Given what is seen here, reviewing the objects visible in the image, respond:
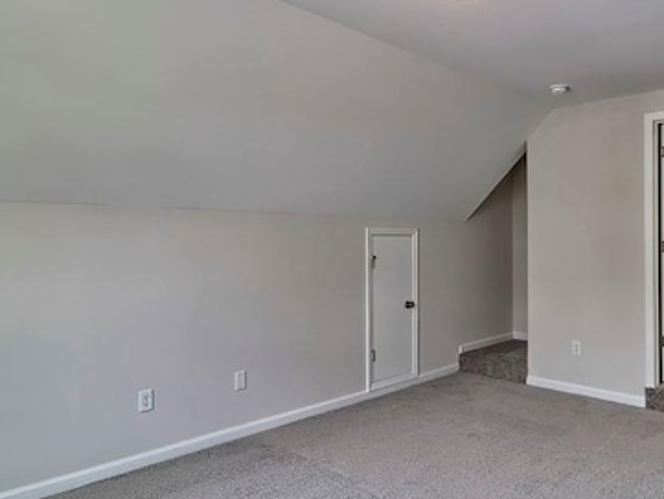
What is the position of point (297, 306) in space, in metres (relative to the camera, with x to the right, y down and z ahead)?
(-0.22, 0.39, 3.86)

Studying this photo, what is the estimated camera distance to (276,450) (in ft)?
10.9

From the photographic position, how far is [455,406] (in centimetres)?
401

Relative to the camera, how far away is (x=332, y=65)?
116 inches

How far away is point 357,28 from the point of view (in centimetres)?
282

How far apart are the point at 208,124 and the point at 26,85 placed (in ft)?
2.68

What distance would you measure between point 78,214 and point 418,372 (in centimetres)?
290

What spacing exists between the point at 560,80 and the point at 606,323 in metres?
1.86

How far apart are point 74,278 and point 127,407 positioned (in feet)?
2.48

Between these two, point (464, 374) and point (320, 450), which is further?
point (464, 374)

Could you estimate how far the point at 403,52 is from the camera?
122 inches

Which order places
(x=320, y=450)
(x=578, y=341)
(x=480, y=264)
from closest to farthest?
(x=320, y=450) → (x=578, y=341) → (x=480, y=264)

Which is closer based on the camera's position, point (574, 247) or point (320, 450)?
point (320, 450)

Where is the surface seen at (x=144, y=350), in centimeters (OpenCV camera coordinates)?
(-102, 56, 320)

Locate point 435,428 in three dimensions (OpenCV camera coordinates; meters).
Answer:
(0.68, 1.16, 3.56)

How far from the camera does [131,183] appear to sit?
3043 millimetres

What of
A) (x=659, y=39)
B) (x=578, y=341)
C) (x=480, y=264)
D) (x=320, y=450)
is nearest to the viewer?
(x=659, y=39)

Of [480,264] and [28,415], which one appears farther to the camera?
[480,264]

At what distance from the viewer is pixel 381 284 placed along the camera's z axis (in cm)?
438

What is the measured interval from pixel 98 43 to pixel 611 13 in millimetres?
2301

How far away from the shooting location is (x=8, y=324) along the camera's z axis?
2799 millimetres

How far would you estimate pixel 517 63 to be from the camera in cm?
321

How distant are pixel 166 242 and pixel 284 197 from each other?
0.80 meters
